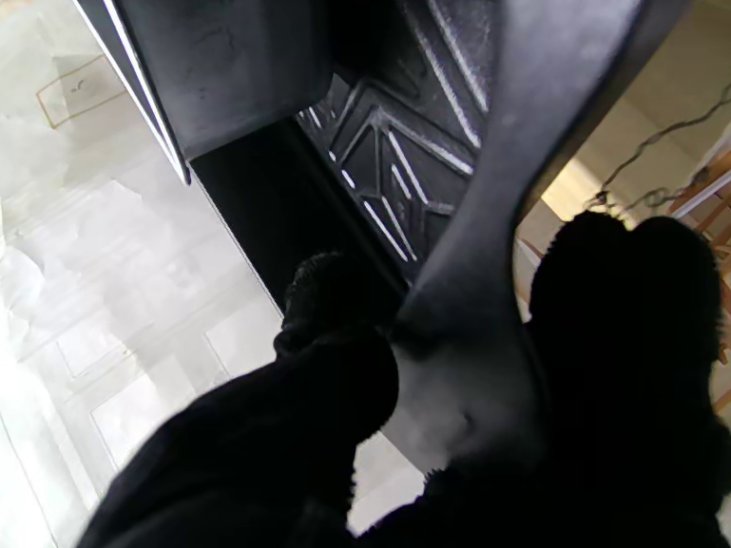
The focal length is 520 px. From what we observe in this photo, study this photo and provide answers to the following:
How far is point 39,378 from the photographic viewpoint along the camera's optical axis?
644 mm

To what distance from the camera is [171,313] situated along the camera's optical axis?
0.647 meters

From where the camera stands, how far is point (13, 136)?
0.791m

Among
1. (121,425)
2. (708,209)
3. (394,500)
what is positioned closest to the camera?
(394,500)

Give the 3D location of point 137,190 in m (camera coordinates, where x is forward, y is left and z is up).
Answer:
(0.724, 0.321, 0.117)

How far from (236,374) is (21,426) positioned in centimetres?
27.9

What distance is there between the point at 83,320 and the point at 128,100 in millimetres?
351

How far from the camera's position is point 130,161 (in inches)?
29.35

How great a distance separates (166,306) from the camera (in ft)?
2.138

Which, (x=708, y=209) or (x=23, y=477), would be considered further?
(x=708, y=209)

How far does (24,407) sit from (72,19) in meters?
0.624

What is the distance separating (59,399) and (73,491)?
11.1cm

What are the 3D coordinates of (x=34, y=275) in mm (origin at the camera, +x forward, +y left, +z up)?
(695, 448, -3)

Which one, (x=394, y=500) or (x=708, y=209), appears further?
(x=708, y=209)

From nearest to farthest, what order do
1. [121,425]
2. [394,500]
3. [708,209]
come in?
[394,500]
[121,425]
[708,209]

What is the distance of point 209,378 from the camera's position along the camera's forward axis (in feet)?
2.015

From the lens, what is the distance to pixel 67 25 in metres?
0.842

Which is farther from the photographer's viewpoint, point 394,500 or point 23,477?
point 23,477

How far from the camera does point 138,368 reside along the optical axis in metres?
0.629

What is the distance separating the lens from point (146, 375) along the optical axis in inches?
24.60

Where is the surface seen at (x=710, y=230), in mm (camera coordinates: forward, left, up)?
(665, -440, 56)

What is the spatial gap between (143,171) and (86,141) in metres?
0.119

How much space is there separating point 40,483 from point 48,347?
164mm
